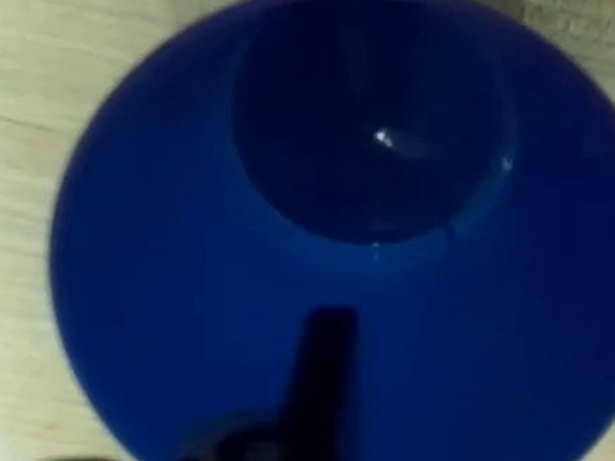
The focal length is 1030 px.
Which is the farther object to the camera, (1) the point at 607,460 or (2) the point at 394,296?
(1) the point at 607,460

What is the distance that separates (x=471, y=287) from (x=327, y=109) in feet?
0.166

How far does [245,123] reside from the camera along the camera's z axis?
0.756 feet

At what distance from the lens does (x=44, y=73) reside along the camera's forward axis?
0.235m

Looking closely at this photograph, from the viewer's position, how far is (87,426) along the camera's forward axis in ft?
0.879

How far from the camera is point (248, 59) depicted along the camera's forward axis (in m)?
0.225

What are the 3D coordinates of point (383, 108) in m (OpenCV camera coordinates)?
(0.017, -0.027, 0.227)

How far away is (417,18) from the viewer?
220 millimetres

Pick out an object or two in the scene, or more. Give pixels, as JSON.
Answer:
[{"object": "blue cup", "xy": [394, 320]}]

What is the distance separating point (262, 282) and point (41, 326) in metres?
0.066

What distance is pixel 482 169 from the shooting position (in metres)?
0.229

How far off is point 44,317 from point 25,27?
0.070m

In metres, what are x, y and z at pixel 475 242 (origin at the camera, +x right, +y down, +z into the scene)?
(0.038, 0.003, 0.228)

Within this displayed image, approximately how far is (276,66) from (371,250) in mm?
47

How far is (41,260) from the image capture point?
0.827 feet

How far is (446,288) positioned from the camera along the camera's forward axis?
0.224 meters

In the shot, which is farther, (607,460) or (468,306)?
(607,460)
